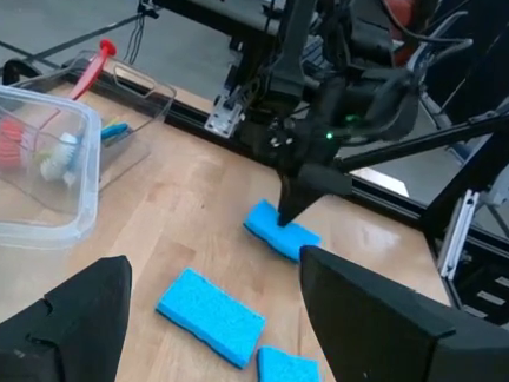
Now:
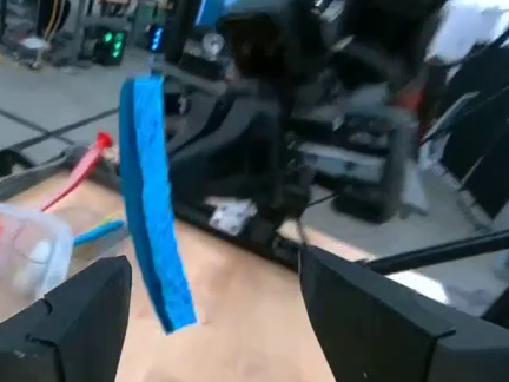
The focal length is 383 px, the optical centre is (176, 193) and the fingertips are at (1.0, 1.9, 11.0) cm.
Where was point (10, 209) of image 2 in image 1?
[46, 96]
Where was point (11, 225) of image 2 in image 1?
[44, 114]
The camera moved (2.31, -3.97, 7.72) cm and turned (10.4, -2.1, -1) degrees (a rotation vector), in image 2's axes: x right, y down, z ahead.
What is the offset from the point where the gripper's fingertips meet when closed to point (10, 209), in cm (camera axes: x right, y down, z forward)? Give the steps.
In image 1: (46, 96)
Lens distortion: small
Corrected for the turn = (46, 96) rotated by (-10.4, 2.1, 1) degrees = (66, 166)
Disparity in x = 66 - 10 = 56 px
Pixels from centre = 66 - 176 = -110 px
Depth = (focal length × move right - pixels from centre × move ahead) / disparity = (383 × 2.31 - (-110) × 7.72) / 56 = (884.73 - (-849.2)) / 56 = 1733.93 / 56 = 31.0 cm
Right of the camera = (x - centre x) × depth / focal length = (10 - 176) × 31.0 / 383 = -13.4 cm
Down from the camera = (y - centre y) × depth / focal length = (209 - 193) × 31.0 / 383 = 1.3 cm
From the fingertips = (right, down, depth) - fingertips = (-13.4, 1.3, 31.0) - (1.0, 1.9, 11.0) = (-14.4, -0.6, 20.0) cm
Between the fingers? no
